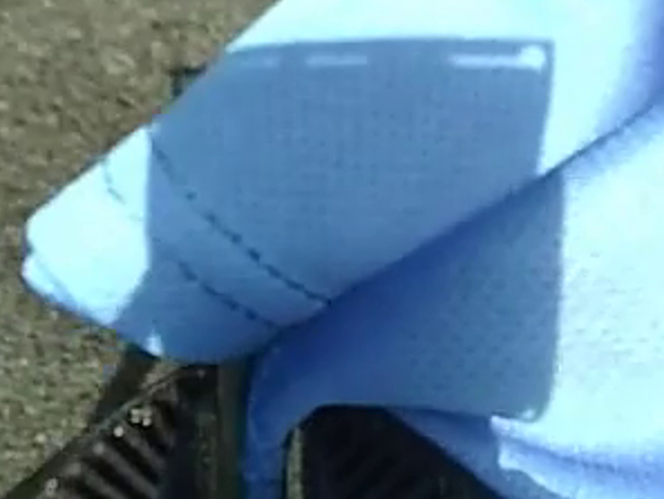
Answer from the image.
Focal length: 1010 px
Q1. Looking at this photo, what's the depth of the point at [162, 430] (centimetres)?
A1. 11.6

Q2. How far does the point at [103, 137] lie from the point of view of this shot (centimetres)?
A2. 13.5

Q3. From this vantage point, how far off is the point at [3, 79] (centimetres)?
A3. 13.4

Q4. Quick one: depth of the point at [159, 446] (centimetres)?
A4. 11.4

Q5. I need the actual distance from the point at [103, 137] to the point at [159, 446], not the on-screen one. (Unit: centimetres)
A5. 4.4

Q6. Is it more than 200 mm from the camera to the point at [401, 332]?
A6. no

